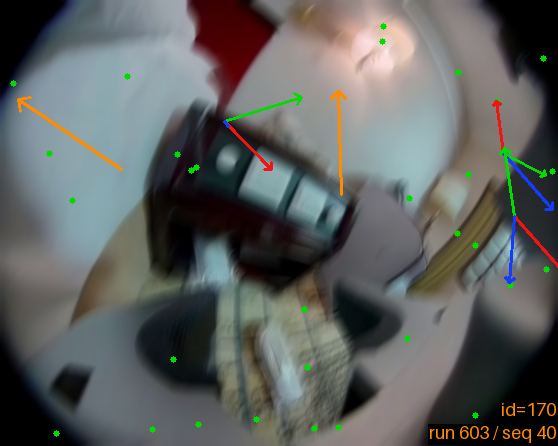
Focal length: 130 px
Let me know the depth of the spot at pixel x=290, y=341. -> 42.0 centimeters.
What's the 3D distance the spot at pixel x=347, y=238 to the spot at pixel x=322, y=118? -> 62.2 centimeters.
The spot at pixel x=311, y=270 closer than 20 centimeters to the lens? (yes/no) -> No.
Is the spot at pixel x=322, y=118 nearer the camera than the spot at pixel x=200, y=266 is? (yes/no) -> No.
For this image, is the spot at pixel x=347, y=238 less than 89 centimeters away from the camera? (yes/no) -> Yes.
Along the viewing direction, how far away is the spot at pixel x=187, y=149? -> 19.2 centimeters.
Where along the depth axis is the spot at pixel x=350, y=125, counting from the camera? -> 60.4 centimeters.
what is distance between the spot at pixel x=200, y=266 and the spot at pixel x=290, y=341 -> 46.2 centimeters.
